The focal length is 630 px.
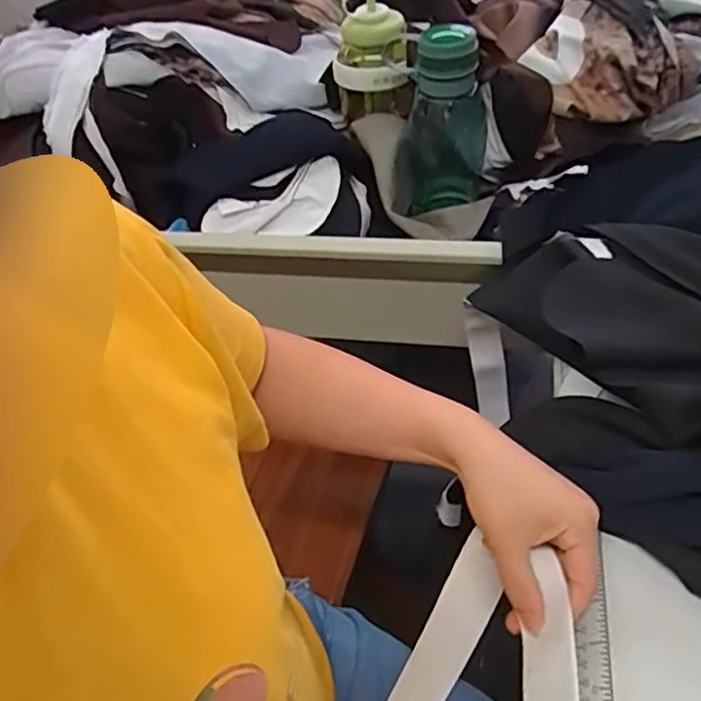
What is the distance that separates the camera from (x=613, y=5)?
2.137 ft

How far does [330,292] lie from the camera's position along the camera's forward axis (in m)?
0.713

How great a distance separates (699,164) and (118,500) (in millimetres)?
533

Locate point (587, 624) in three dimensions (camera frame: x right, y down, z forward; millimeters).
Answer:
(145, 168, 387)

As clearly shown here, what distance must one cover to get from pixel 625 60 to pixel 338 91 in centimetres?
35.8

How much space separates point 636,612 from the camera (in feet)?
1.252

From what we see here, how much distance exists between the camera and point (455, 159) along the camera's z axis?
2.608ft

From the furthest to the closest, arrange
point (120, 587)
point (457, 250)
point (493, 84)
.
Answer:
point (493, 84)
point (457, 250)
point (120, 587)

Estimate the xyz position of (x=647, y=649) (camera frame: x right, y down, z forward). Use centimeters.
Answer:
(17.2, 17.3, 36.5)

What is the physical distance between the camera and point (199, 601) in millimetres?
266

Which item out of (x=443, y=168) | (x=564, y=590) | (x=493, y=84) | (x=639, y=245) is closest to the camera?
(x=564, y=590)

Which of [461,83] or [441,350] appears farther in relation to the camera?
[441,350]

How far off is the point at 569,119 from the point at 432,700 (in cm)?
57.3

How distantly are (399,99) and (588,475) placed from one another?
601 mm

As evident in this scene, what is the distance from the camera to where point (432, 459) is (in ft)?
1.421

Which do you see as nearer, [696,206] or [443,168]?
[696,206]

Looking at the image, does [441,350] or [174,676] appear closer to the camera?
[174,676]

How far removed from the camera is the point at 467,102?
0.723 metres

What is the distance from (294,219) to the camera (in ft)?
2.278

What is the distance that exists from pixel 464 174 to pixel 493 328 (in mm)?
258

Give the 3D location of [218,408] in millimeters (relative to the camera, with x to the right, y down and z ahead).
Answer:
(-66, 29, 317)

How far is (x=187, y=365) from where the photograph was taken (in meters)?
0.300

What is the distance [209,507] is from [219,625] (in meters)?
0.050
